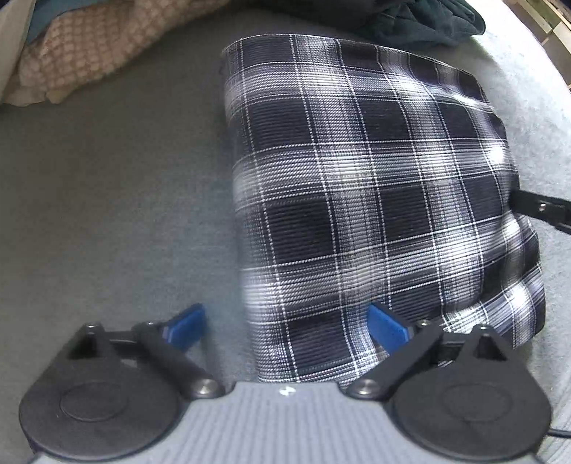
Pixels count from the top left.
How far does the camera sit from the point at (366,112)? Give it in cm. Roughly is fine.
Roughly 15 cm from the viewpoint.
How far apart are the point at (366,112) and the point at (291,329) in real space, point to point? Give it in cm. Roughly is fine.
Somewhere around 14 cm.
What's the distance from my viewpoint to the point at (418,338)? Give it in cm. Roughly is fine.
About 8 cm.
